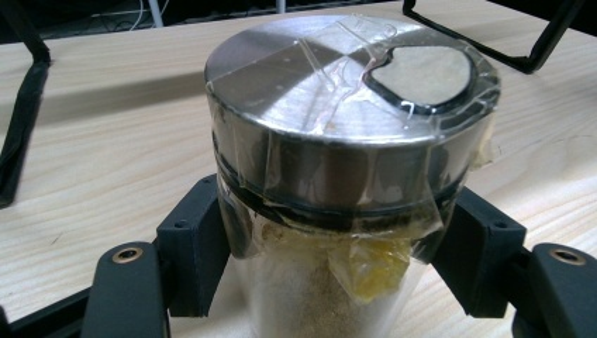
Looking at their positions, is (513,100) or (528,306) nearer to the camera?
(528,306)

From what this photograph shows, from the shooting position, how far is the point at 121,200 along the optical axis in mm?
157

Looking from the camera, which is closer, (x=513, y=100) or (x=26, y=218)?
(x=26, y=218)

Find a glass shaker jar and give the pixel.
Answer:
(338, 190)

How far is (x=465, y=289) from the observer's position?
7.7cm

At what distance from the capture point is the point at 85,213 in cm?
15.0

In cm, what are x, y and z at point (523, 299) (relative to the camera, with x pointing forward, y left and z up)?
(6.5, -4.8, -2.8)

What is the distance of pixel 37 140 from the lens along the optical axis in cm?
18.8

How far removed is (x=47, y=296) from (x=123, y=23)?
215.0cm

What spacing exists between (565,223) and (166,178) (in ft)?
0.695

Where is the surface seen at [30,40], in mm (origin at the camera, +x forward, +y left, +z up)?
(249, 220, 106)

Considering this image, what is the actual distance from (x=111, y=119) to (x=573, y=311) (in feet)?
0.785

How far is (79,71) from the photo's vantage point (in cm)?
25.1

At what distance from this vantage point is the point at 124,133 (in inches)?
7.73

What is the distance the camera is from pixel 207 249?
7.7cm

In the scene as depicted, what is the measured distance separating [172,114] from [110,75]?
0.278ft

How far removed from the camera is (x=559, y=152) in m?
0.196

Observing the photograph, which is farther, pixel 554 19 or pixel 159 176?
pixel 554 19
